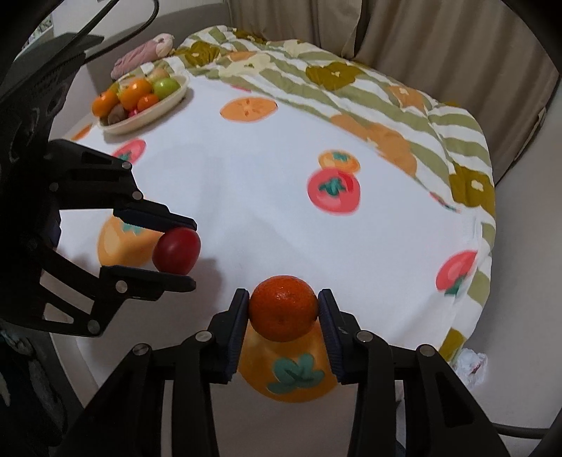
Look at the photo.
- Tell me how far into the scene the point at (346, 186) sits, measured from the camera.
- ~214 mm.
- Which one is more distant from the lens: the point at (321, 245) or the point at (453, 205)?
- The point at (453, 205).
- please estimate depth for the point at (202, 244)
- ~182 mm.
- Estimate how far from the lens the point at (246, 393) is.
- ~130 mm.
